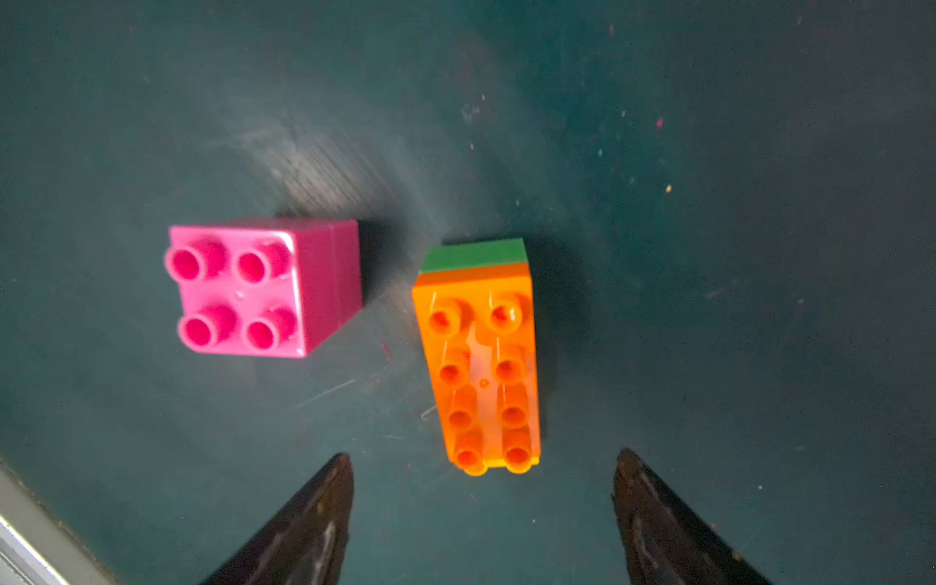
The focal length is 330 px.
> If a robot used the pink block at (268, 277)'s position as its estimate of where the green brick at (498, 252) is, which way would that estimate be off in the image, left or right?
left
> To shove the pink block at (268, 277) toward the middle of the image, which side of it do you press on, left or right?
left
